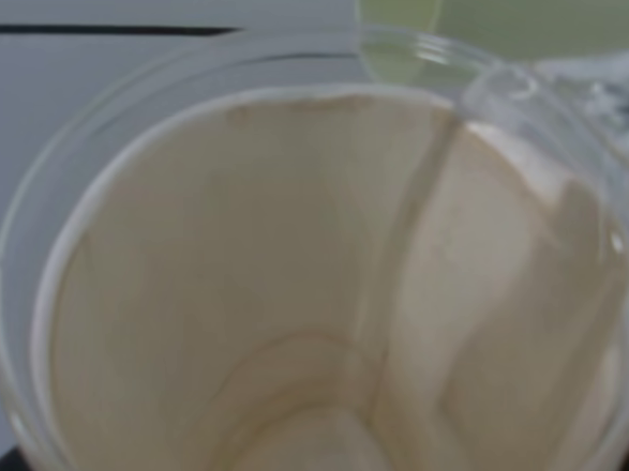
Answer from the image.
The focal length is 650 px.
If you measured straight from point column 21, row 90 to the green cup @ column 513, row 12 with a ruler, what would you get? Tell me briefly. Roughly 0.233 m in a straight line.
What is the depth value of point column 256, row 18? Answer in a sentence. The depth is 0.342 m.
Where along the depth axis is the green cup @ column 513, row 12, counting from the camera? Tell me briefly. 0.226 m from the camera.
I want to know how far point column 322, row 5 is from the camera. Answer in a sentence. It's roughly 0.350 m from the lens.
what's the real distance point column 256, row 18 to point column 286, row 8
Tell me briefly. Just about 0.018 m.
